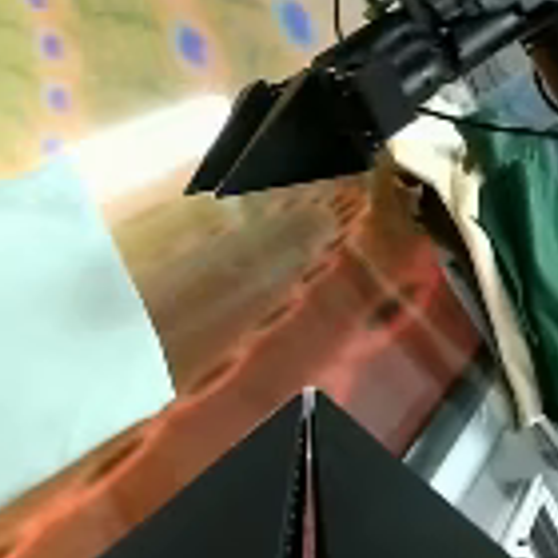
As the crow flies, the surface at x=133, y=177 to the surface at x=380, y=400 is 29.5 cm.
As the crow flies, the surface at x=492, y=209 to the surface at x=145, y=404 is 46.9 cm.
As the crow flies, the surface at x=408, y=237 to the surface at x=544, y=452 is 29.1 cm.
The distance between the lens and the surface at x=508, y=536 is 86.7 cm.
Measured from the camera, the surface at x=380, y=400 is 81.5 cm away.
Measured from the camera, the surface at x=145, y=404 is 60.4 cm away.
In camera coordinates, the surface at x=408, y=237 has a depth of 95.3 cm.
